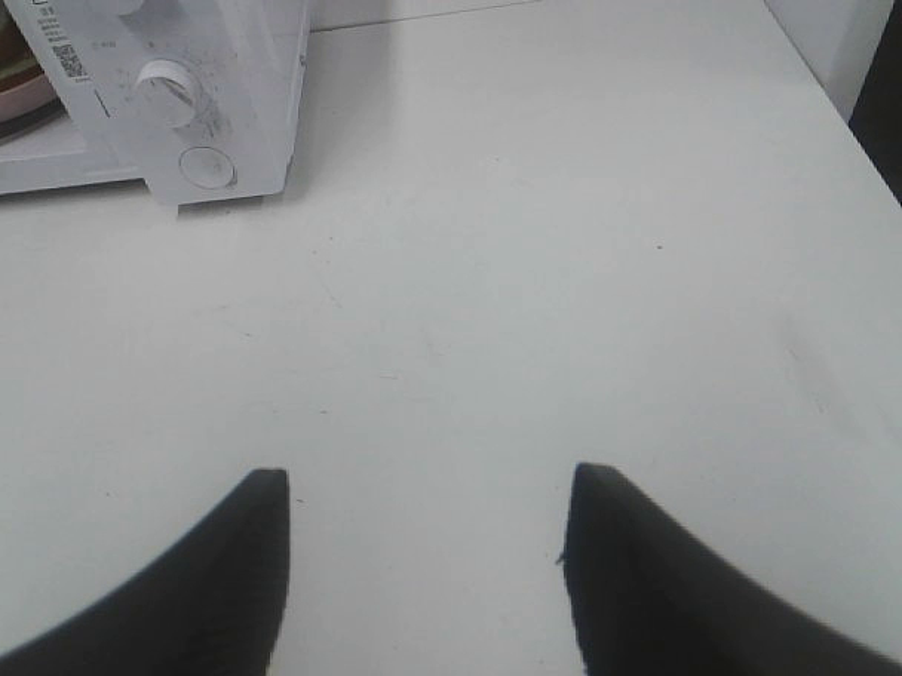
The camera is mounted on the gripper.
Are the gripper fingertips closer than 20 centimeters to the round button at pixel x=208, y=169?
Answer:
nope
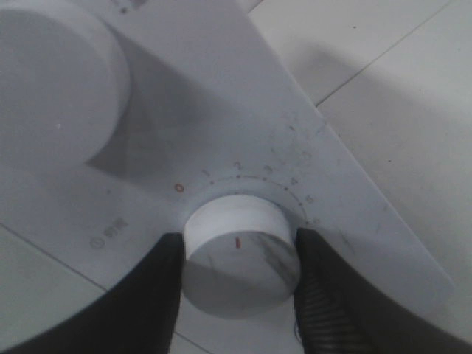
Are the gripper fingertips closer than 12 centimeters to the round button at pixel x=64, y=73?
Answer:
yep
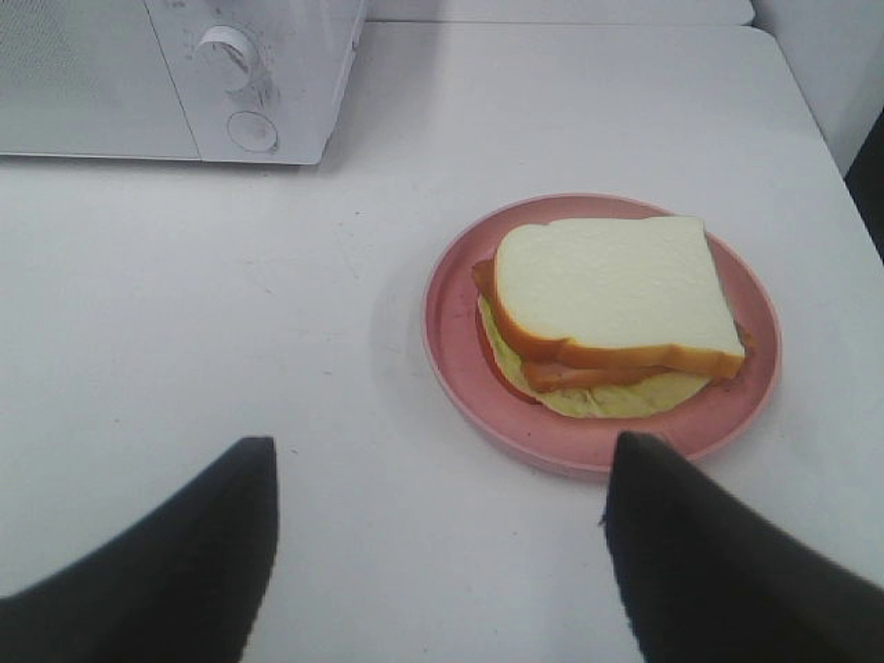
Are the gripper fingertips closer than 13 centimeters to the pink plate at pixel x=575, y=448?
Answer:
nope
